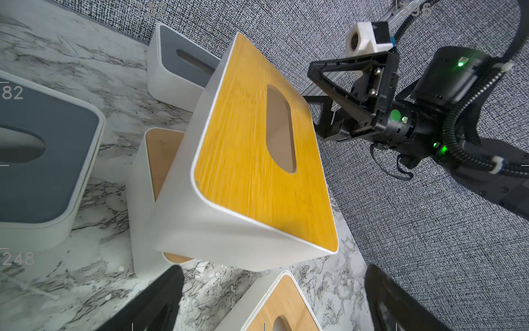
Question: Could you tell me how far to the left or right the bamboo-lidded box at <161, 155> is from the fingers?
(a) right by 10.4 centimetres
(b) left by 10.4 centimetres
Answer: (b)

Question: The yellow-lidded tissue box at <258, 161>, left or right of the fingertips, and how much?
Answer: left by 0.9 centimetres

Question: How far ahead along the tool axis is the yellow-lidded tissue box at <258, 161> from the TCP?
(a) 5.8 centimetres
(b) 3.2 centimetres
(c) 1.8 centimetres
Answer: (a)

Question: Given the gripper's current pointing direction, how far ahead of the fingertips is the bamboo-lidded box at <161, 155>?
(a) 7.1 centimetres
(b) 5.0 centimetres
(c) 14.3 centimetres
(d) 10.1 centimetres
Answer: (d)

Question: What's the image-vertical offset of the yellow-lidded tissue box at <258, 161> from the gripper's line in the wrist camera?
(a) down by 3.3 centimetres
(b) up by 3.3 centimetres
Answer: (b)

